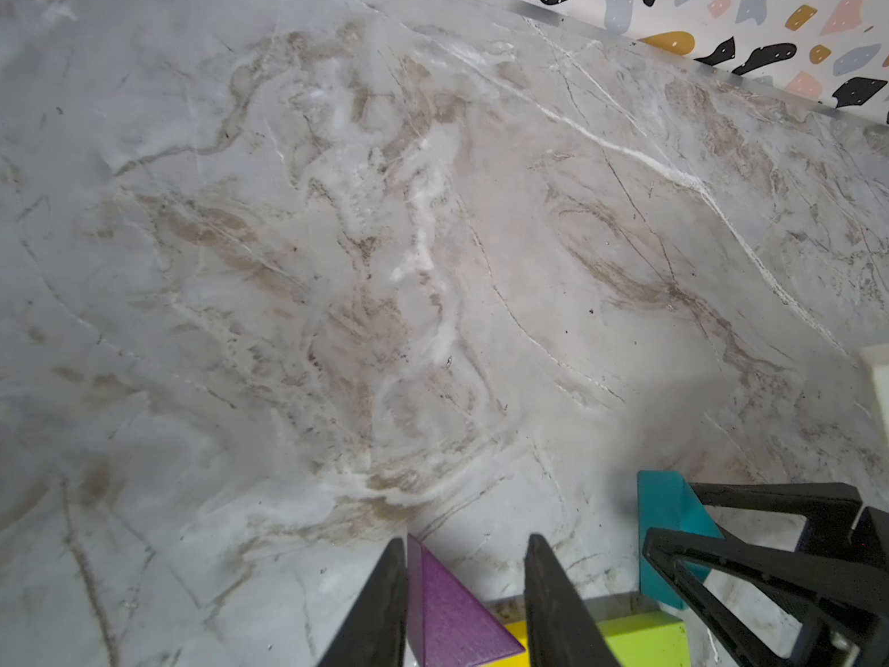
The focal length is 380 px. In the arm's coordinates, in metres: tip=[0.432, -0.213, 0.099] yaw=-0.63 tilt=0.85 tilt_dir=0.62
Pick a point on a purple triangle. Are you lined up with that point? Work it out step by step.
Purple triangle: at (445, 605)
Going straight down, the gripper lands at: (401, 521)
Offset right in the picture ≈ 0.012 m
Offset up in the picture ≈ -0.025 m
Picture right, in the arm's axes = (cos(yaw), sin(yaw)) = (cos(-0.63), sin(-0.63)) = (0.808, -0.589)
Picture up, in the arm's axes = (-sin(yaw), cos(yaw)) = (0.589, 0.808)
Move = offset right × picture right + offset up × picture up = 0.012 × (0.808, -0.589) + (-0.025) × (0.589, 0.808) = (-0.005, -0.027) m
Target = tip + move = (0.432, -0.213) + (-0.005, -0.027) = (0.427, -0.240) m
Length of the move = √((-0.005)² + (-0.027)²) = 0.027 m
Lined up (within 0.02 m)? 0.027 ≥ 0.02, so no
